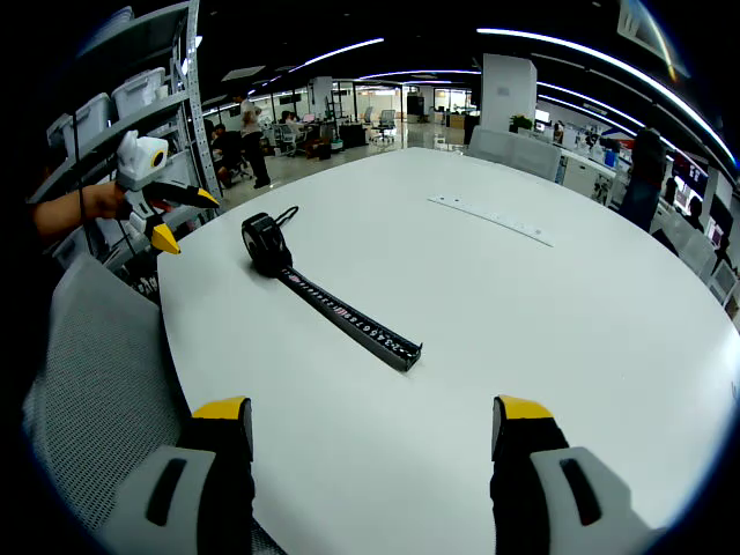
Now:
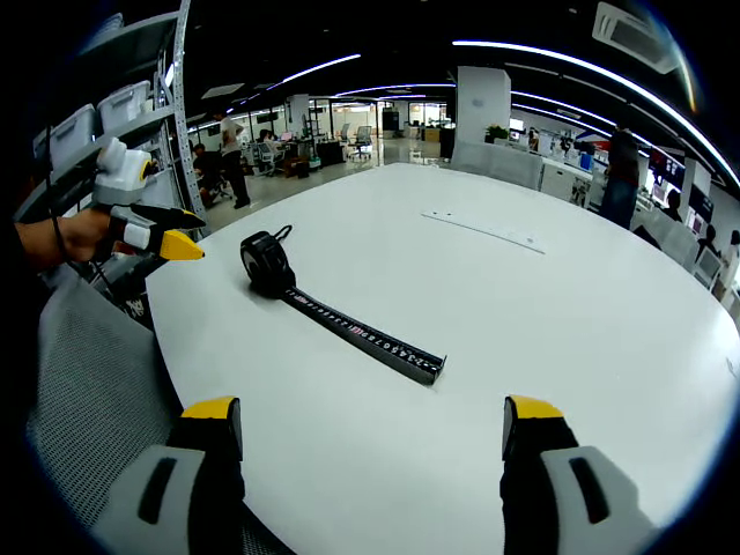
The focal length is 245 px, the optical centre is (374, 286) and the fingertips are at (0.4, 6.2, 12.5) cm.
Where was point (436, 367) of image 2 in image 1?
[411, 354]
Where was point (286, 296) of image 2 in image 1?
[281, 275]
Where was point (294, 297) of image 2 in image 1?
[288, 276]
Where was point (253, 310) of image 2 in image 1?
[251, 288]
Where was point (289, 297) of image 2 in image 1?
[284, 276]
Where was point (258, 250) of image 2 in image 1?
[256, 230]
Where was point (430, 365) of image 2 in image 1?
[406, 352]
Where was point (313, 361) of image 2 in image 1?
[301, 341]
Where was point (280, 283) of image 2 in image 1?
[277, 263]
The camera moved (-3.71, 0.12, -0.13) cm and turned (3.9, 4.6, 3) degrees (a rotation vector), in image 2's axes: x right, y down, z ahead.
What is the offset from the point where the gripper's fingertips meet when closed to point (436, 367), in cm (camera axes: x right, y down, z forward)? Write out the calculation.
Match in image 1: (411, 354)
Lens distortion: small
With the camera's turn undone = (411, 354) rotated by (-3.9, -4.6, -3) degrees = (396, 370)
Disparity in x = 396 - 436 = -40 px
Pixels from centre = 396 - 374 = 22 px
Depth = (focal length * move right - pixels from centre * move ahead) / disparity = (245 * (-3.71) - 22 * (-0.13)) / (-40) = (-908.95 - (-2.86)) / (-40) = -906.09 / (-40) = 22.7 cm
Right of the camera ~ 6.1 cm
Down from the camera ~ 8.0 cm
Offset = (right, down, depth) - fingertips = (6.1, 8.0, 22.7) - (0.4, 6.2, 12.5) = (5.7, 1.8, 10.2) cm
Would closing now pinch that exact spot? no
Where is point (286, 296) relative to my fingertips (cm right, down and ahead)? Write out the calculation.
Match in image 1: (281, 275)
Lens distortion: small
With the camera's turn undone = (281, 275) rotated by (-3.9, -4.6, -3) degrees = (258, 297)
Disparity in x = 258 - 286 = -28 px
Pixels from centre = 258 - 374 = -116 px
Depth = (focal length * move right - pixels from centre * move ahead) / disparity = (245 * (-3.71) - (-116) * (-0.13)) / (-28) = (-908.95 - 15.08) / (-28) = -924.03 / (-28) = 33.0 cm
Right of the camera ~ -12.4 cm
Down from the camera ~ 1.5 cm
Offset = (right, down, depth) - fingertips = (-12.4, 1.5, 33.0) - (0.4, 6.2, 12.5) = (-12.8, -4.7, 20.5) cm
Would closing now pinch that exact spot? no
